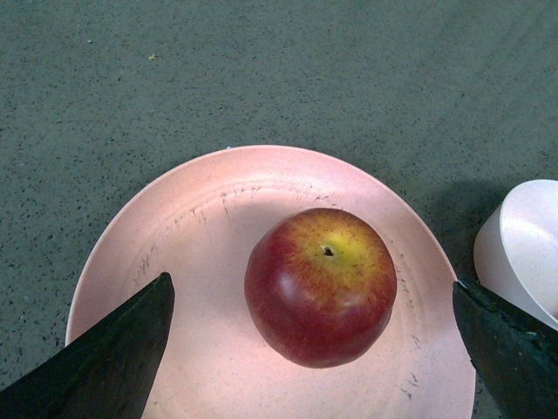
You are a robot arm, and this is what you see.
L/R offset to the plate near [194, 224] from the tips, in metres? left by 0.065 metres
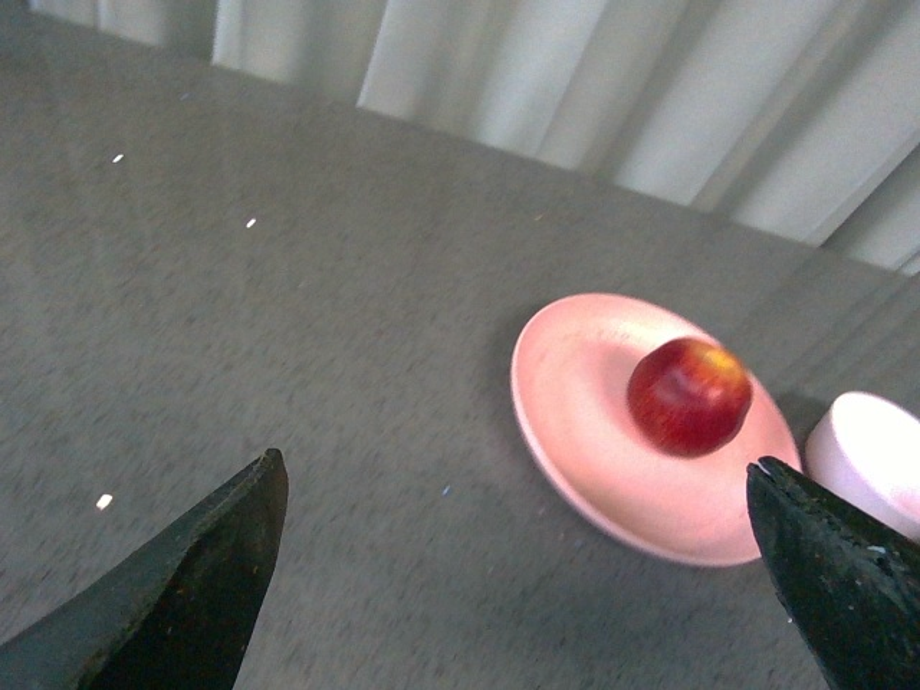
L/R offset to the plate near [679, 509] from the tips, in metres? right by 0.137 metres
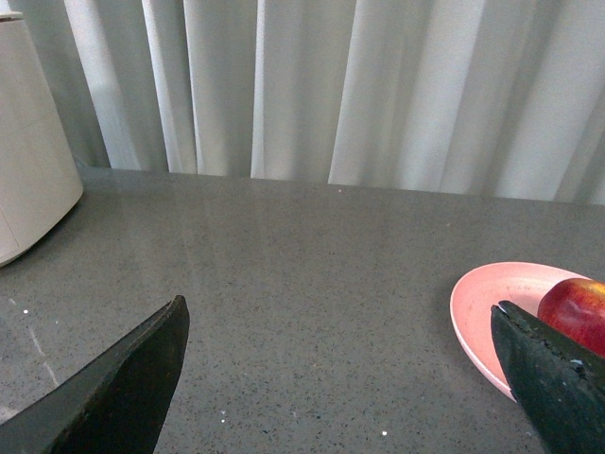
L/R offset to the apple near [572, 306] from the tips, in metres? right by 0.250 metres
